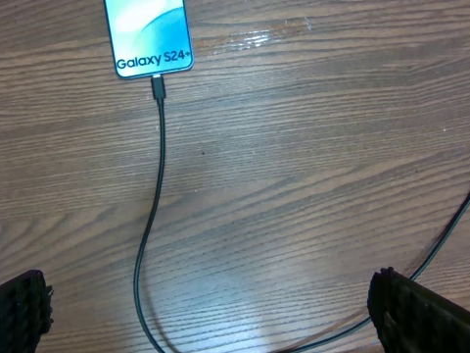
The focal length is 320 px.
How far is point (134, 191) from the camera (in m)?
0.318
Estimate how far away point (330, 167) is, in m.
0.321
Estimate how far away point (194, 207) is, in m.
0.320
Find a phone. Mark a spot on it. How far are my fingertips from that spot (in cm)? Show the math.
Where the fingertips would meet: pixel (200, 289), depth ~ 9.5 cm
Phone: pixel (149, 30), depth ~ 29.7 cm
Ahead = object depth - fingertip depth = 29.7 - 9.5 = 20.2 cm
Right of the fingertips ~ -5.0 cm
Down from the fingertips ~ -17.0 cm
Distance = sqrt(ahead**2 + right**2 + down**2) = sqrt(20.2**2 + (-5.0)**2 + (-17.0)**2) = 26.9 cm
